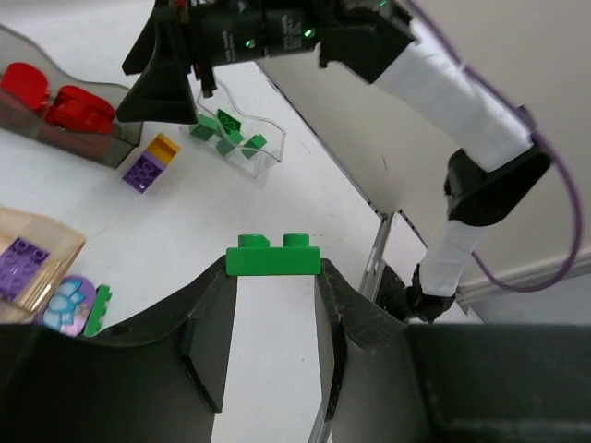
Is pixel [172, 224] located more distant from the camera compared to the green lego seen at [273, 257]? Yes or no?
Yes.

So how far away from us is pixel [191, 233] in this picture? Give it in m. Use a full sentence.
From the look of it, pixel [191, 233] is 0.497 m from the camera.

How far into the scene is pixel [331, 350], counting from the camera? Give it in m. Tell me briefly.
The range from the camera to pixel [331, 350] is 0.087 m.

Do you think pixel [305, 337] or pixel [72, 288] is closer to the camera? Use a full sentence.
The nearer to the camera, of pixel [305, 337] and pixel [72, 288], is pixel [72, 288].

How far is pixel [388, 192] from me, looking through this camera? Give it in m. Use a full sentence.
Relative to the camera, pixel [388, 192] sits at a depth of 0.942 m.

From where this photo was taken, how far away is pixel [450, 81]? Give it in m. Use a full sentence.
From where the picture was taken, pixel [450, 81] is about 0.352 m away.

